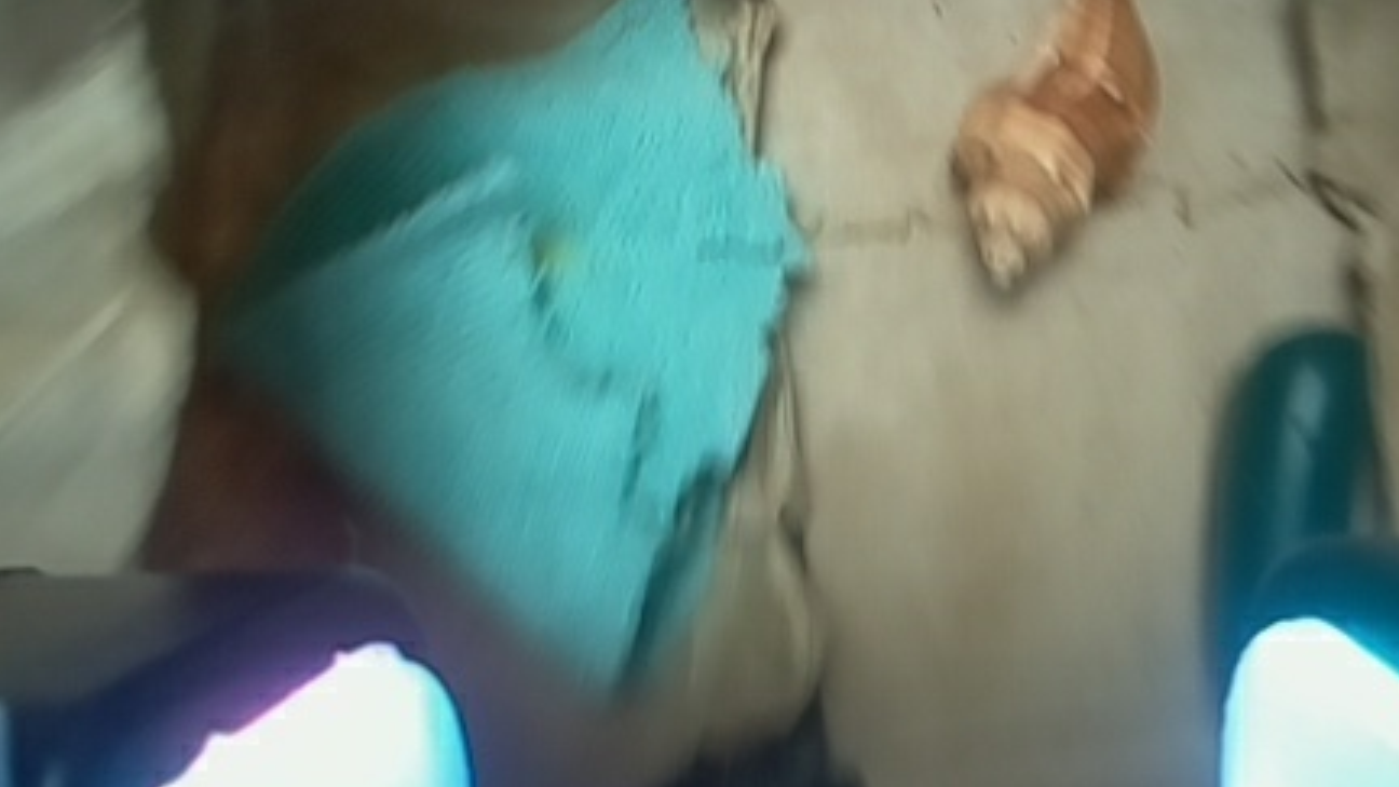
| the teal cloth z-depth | 159 millimetres |
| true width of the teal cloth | 80 millimetres |
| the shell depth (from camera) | 167 millimetres |
